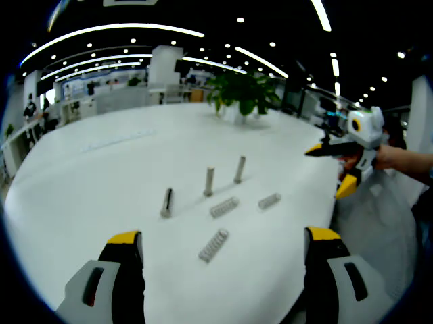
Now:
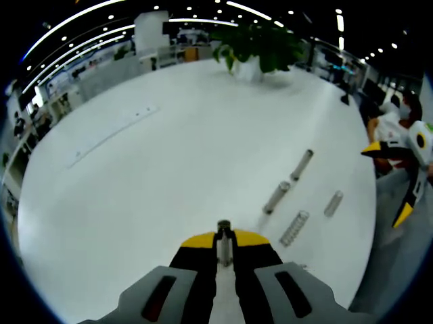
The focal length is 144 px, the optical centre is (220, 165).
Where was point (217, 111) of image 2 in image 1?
[196, 139]
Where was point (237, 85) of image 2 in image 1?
[220, 124]
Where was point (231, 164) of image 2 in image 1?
[192, 168]
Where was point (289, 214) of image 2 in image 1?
[225, 200]
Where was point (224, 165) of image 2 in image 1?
[187, 168]
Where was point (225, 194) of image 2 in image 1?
[181, 181]
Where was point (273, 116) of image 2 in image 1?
[238, 146]
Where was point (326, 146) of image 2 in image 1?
[280, 168]
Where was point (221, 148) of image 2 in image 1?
[189, 159]
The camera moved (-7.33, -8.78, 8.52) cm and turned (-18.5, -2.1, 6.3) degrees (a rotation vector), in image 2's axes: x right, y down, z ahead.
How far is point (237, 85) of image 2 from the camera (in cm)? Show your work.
In image 1: (220, 124)
Lens distortion: too large to triangulate
Estimated depth ≈ 47.5 cm
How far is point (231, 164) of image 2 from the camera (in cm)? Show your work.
In image 1: (192, 168)
Lens distortion: small
With the camera's turn undone = (192, 168) rotated by (18.5, 2.1, -6.3) degrees = (194, 123)
Disparity in y = 123 − 164 = -41 px
Pixels from centre = 123 − 165 = -42 px
Depth = (focal length × move down − pixels from centre × move ahead) ÷ disparity = (144 × (-8.78) − (-42) × 8.52) ÷ (-41) = (-1264.32 − (-357.84)) ÷ (-41) = -906.48 ÷ (-41) = 22.1 cm
